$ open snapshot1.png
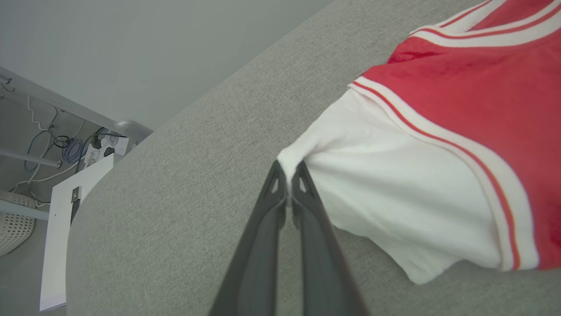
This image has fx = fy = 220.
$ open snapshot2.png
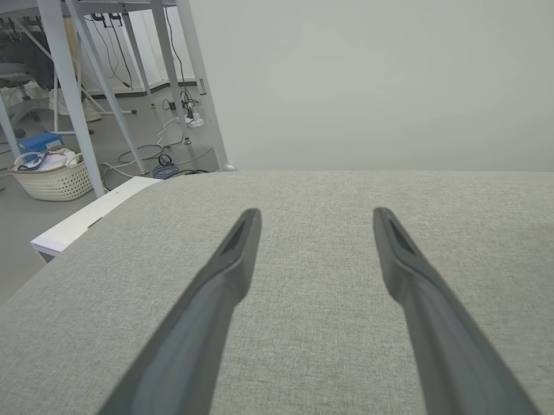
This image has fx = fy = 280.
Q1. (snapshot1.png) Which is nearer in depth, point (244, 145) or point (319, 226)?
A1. point (319, 226)

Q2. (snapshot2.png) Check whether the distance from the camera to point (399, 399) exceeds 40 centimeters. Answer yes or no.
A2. no

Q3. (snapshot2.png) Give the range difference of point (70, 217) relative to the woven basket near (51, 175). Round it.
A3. approx. -39 centimeters

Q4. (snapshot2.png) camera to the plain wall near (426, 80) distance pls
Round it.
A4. approx. 51 centimeters

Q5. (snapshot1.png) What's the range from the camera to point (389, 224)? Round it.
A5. approx. 11 centimeters

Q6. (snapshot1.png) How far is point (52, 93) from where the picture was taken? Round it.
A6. approx. 36 centimeters

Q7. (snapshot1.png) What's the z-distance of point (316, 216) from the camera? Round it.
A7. approx. 7 centimeters

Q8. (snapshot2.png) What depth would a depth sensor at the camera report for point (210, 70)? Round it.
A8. approx. 61 centimeters

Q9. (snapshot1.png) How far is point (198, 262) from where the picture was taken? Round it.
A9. approx. 17 centimeters

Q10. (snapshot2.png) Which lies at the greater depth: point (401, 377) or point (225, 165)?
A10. point (225, 165)

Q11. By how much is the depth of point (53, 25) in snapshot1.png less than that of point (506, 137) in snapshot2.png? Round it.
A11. 24 centimeters

